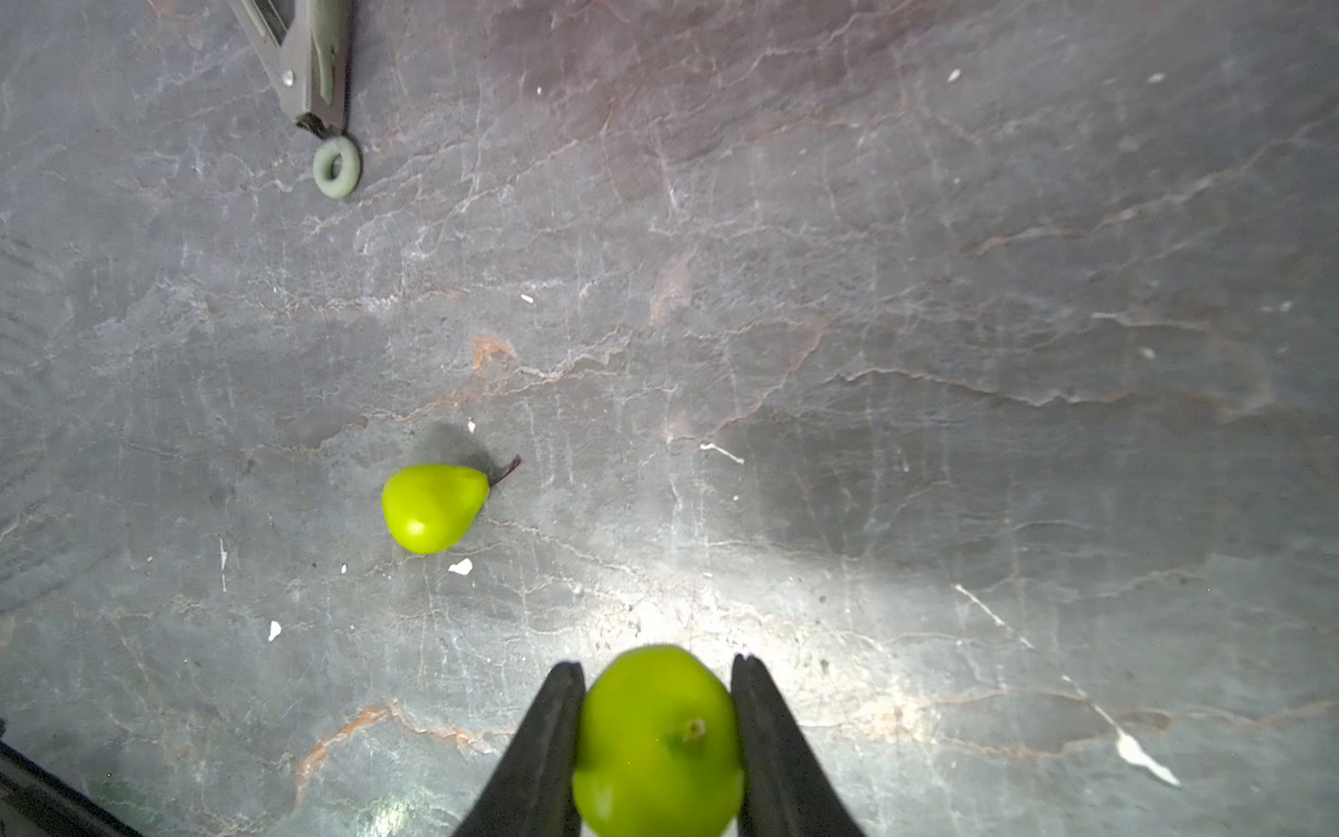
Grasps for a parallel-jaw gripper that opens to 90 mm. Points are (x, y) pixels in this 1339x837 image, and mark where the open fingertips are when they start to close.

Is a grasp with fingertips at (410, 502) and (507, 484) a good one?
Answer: Yes

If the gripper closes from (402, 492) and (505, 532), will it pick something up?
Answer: Yes

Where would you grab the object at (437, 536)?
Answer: [[440, 430], [471, 568]]

